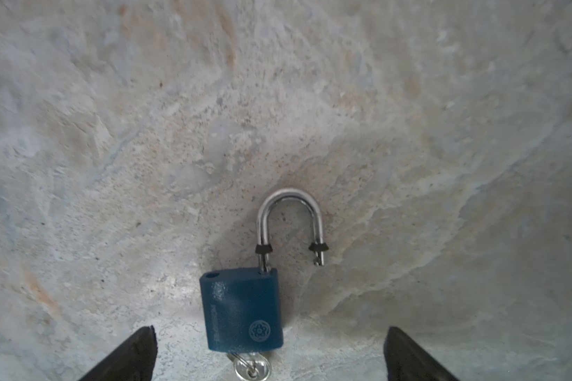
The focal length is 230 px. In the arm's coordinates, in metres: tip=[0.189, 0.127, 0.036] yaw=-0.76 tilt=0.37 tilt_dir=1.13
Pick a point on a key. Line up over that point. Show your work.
Key: pixel (252, 369)
Spot straight below the gripper: (265, 320)
Gap right in the picture ≈ -0.009 m
Gap up in the picture ≈ -0.034 m
Picture right, in the arm's axes = (cos(yaw), sin(yaw)) = (cos(-0.76), sin(-0.76)) = (0.725, -0.689)
Picture up, in the arm's axes = (-sin(yaw), cos(yaw)) = (0.689, 0.725)
Move = gap right × picture right + gap up × picture up = -0.009 × (0.725, -0.689) + (-0.034) × (0.689, 0.725) = (-0.030, -0.018) m
Goal = tip + move = (0.189, 0.127) + (-0.030, -0.018) = (0.159, 0.109) m
Length of the move = √((-0.030)² + (-0.018)²) = 0.035 m
Already lined up (within 0.02 m)? 0.035 ≥ 0.02, so no
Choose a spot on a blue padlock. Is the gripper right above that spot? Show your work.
Blue padlock: pixel (242, 308)
Spot straight below the gripper: (265, 320)
Gap right in the picture ≈ -0.010 m
Gap up in the picture ≈ 0.005 m
Picture right, in the arm's axes = (cos(yaw), sin(yaw)) = (cos(-0.76), sin(-0.76)) = (0.725, -0.689)
Picture up, in the arm's axes = (-sin(yaw), cos(yaw)) = (0.689, 0.725)
Move = gap right × picture right + gap up × picture up = -0.010 × (0.725, -0.689) + 0.005 × (0.689, 0.725) = (-0.004, 0.011) m
Goal = tip + move = (0.189, 0.127) + (-0.004, 0.011) = (0.185, 0.138) m
Length of the move = √((-0.004)² + 0.011²) = 0.012 m
Lined up (within 0.02 m)? 0.012 < 0.02, so yes
